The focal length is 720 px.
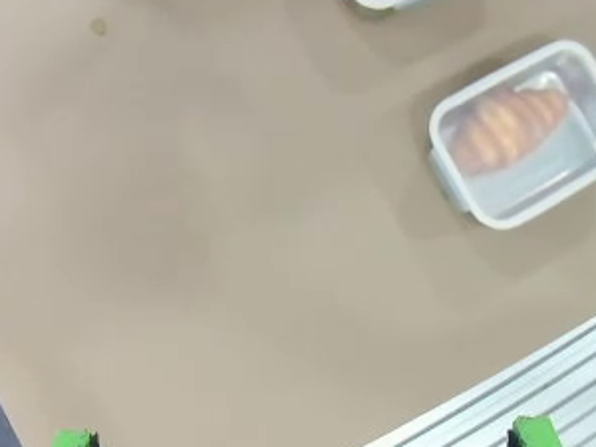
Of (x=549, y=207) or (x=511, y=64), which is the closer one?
(x=549, y=207)

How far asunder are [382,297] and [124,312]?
250 mm

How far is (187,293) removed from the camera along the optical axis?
0.68 metres

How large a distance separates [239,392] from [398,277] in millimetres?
189

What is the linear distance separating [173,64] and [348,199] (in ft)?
0.72

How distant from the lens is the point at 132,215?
690 millimetres

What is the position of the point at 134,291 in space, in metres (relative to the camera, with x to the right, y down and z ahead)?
(-0.159, 0.065, 0.683)

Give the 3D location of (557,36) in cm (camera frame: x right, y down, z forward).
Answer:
(27.8, -20.2, 72.4)

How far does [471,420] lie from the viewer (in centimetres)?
81.3

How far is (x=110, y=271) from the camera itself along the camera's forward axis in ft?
2.25

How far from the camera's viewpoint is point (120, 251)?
27.03 inches

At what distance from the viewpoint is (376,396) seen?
67.8cm

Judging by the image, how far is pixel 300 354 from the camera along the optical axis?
26.81 inches

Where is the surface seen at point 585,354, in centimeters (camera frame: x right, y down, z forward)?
(35.2, 15.9, 82.6)

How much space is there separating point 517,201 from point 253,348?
29.9 cm

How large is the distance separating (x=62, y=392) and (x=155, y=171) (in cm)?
23.6

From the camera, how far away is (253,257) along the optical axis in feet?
2.26

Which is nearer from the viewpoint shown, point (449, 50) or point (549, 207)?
point (549, 207)

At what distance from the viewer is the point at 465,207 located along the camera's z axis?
64.8cm

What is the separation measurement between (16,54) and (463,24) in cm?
46.8
